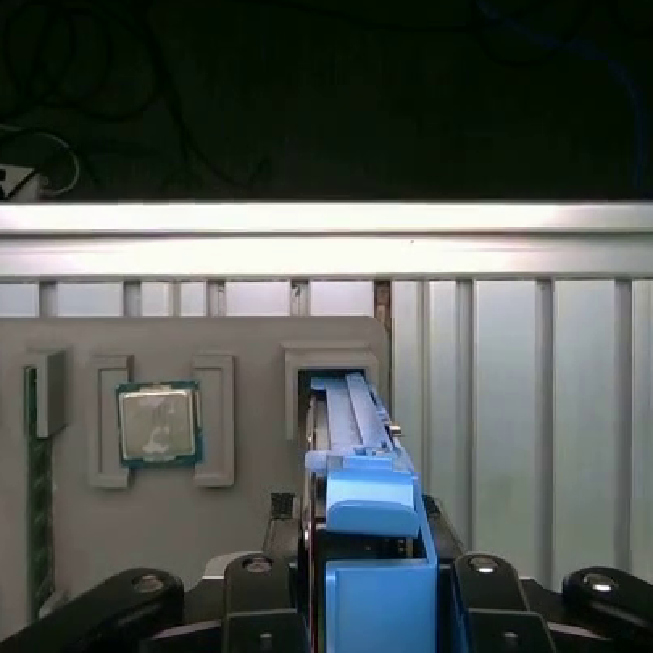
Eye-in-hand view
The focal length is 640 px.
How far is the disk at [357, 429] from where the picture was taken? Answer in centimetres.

In camera coordinates, the disk at [357, 429] has a depth of 17.5 centimetres.

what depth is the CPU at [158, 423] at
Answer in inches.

The CPU at [158, 423] is at a depth of 11.1 inches.

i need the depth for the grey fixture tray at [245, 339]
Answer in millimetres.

The range from the camera to the grey fixture tray at [245, 339] is 294 millimetres.

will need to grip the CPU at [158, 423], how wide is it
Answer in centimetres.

From the image, the width of the CPU at [158, 423] is estimated at 3.6 centimetres.

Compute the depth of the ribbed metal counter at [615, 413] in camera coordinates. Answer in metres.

Relative to the camera, the ribbed metal counter at [615, 413] sits at a depth of 0.312 metres.

